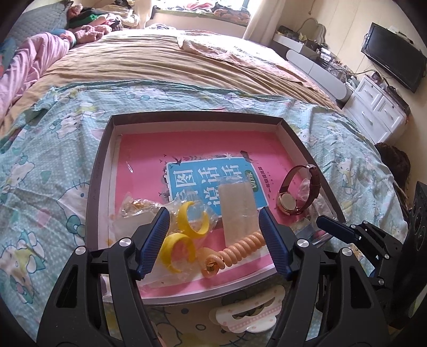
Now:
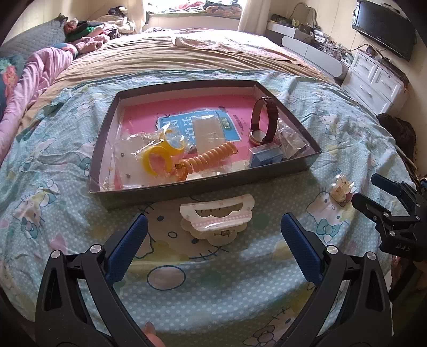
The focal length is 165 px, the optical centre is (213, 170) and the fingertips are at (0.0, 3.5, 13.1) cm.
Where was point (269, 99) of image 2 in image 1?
[314, 169]
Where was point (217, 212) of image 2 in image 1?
[252, 312]
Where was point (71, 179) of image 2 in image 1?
[59, 246]
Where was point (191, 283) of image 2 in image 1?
out of view
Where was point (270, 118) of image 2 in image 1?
[310, 193]
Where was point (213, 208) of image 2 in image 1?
[249, 309]
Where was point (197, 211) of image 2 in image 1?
[234, 316]
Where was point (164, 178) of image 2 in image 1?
[188, 272]
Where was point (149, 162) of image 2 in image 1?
[170, 259]
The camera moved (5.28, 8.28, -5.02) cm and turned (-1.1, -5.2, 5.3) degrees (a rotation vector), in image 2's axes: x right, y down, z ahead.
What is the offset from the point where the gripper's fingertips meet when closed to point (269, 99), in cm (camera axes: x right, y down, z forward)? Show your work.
In image 1: (314, 169)
Lens distortion: too large to triangulate
Depth: about 20.3 cm
Right of the camera: about 7.8 cm
Down from the camera: about -9.8 cm
From the fingertips = (right, down, depth) - fingertips = (7.8, -9.8, 20.3) - (0.0, 3.5, 13.1) = (7.8, -13.3, 7.2) cm
Would the fingertips close on that exact spot? no
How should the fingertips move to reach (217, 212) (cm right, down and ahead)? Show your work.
In image 1: (252, 312)
Lens distortion: too large to triangulate
Depth: about 15.6 cm
Right of the camera: about 0.5 cm
Down from the camera: about 4.1 cm
From the fingertips = (right, down, depth) - fingertips = (0.5, 4.1, 15.6) - (0.0, 3.5, 13.1) = (0.5, 0.6, 2.5) cm
Would the fingertips close on that exact spot? no
